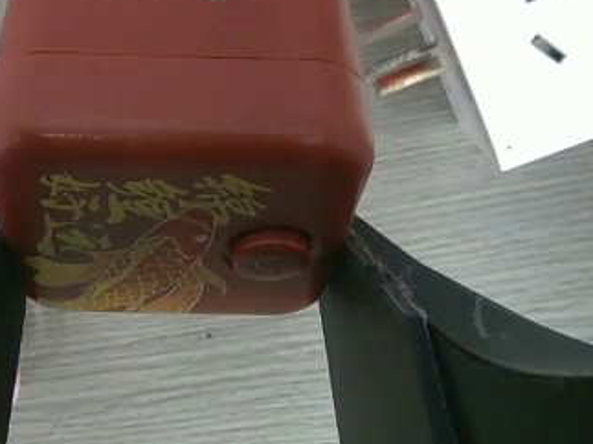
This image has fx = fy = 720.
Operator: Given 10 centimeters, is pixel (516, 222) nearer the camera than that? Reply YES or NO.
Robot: NO
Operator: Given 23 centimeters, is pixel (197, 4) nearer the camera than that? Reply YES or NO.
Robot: YES
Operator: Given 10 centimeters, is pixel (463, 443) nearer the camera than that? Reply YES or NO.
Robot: YES
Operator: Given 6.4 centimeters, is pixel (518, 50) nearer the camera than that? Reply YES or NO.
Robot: NO
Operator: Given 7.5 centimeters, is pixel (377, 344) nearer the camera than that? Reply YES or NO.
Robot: NO
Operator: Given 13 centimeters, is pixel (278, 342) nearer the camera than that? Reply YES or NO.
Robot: NO
